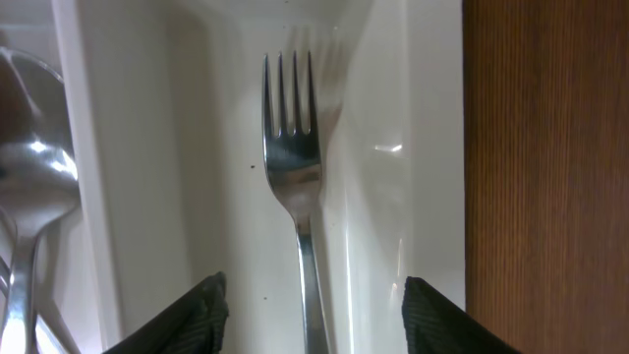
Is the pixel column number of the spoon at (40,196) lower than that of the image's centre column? Yes.
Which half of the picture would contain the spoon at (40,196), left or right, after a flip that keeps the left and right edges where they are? Left.
